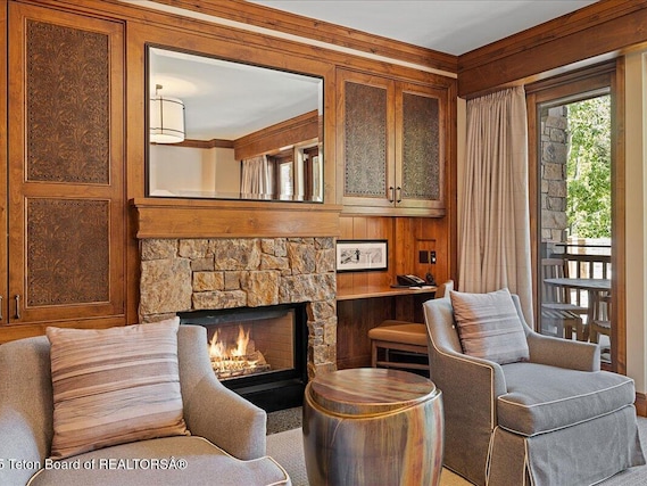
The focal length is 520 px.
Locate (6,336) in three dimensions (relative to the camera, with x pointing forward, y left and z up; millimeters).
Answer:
(2803, 1707, -502)

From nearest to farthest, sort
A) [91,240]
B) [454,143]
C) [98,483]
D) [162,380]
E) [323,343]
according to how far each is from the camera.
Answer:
[98,483], [162,380], [91,240], [323,343], [454,143]

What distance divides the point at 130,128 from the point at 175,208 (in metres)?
0.55

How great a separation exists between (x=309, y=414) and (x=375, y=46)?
3001 millimetres

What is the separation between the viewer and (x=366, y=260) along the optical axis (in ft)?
14.8

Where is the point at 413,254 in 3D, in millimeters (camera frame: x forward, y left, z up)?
(4798, -830, -105)

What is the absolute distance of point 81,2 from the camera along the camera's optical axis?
298cm

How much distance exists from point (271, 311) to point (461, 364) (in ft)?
5.01

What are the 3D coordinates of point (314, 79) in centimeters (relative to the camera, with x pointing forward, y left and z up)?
(380, 7, 120)

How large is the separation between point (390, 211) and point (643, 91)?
6.21 feet

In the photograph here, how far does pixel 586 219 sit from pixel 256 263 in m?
2.41

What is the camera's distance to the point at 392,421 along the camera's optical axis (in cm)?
196

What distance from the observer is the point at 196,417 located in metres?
2.06

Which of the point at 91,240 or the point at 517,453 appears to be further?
the point at 91,240

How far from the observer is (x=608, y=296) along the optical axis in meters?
3.64

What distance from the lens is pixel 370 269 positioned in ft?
14.9

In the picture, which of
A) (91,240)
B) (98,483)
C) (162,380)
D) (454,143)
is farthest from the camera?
(454,143)

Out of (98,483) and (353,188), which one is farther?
(353,188)

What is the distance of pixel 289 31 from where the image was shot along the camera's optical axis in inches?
144

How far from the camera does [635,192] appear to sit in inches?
135

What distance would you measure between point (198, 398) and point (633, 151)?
3146 mm

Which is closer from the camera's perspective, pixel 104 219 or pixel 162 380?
pixel 162 380

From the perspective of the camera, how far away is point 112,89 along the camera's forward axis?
121 inches
